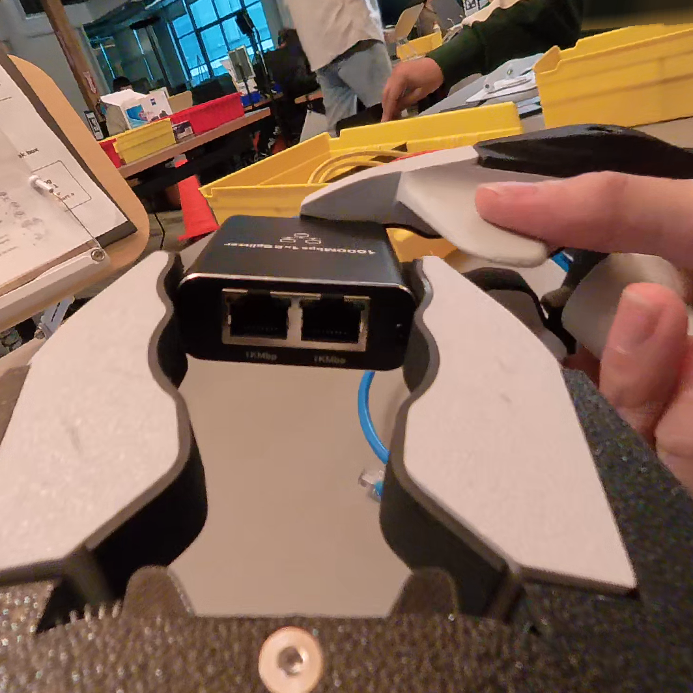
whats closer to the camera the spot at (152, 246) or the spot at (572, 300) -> The spot at (572, 300).
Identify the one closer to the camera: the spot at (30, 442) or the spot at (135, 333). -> The spot at (30, 442).
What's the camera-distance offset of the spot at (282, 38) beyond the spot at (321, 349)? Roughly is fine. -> 3.54 meters.
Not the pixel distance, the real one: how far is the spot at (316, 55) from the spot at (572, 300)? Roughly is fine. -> 2.24 meters.
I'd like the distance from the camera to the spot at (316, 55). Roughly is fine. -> 2.05 meters.
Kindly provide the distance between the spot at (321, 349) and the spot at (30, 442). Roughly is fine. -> 0.06 meters.
